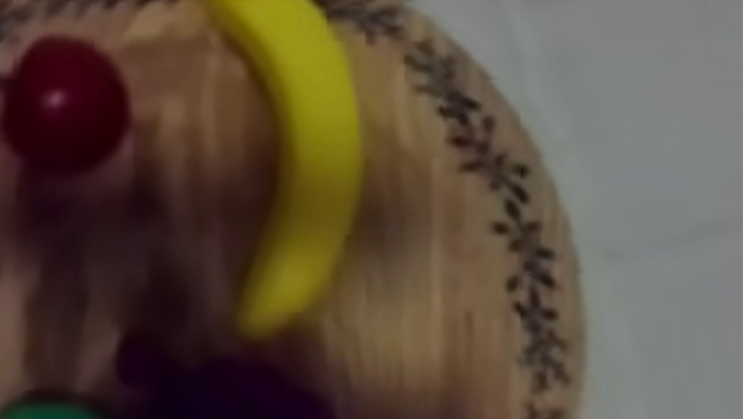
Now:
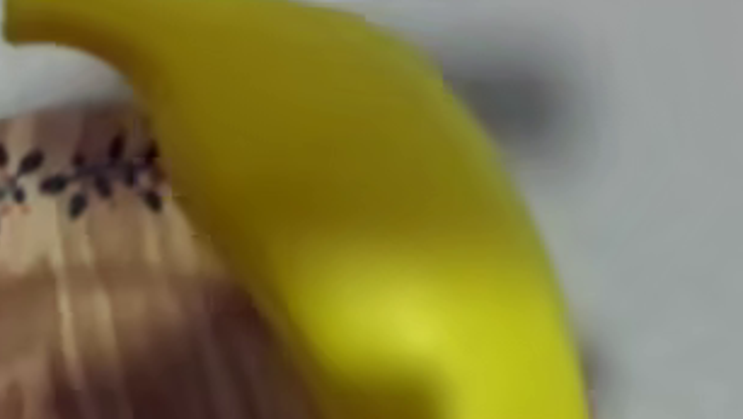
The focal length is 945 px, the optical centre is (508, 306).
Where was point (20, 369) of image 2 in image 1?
[164, 102]
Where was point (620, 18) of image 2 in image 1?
out of view
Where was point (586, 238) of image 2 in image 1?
[585, 131]
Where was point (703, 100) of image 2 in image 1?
[681, 66]
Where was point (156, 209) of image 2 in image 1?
hidden
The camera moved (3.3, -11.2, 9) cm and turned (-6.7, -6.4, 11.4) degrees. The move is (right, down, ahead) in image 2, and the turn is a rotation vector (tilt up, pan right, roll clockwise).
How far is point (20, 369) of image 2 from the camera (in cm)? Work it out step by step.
In image 1: (164, 102)
Lens distortion: too large to triangulate
Depth by eye ≈ 24.8 cm
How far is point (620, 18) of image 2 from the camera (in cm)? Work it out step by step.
In image 1: out of view, so can't triangulate
Depth by eye ≈ 31.1 cm
